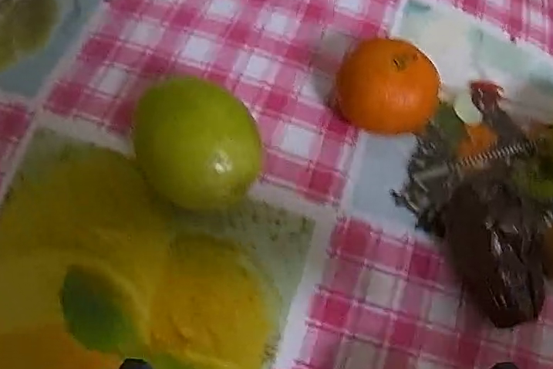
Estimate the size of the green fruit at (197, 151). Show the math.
Actual size ≈ 4.1 cm
Edge pixels: (197, 78), (197, 211)
Size in the image = 211 - 78 = 133 px
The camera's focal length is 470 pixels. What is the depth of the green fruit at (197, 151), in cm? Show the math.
Distance from the camera = focal length * actual size / size in the image = 470 * 4.1 / 133 = 14.5 cm
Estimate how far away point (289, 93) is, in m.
0.179
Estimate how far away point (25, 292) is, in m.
0.137
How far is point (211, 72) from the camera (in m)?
0.175
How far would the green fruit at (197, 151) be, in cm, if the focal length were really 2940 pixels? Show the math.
Distance from the camera = focal length * actual size / size in the image = 2940 * 4.1 / 133 = 90.6 cm
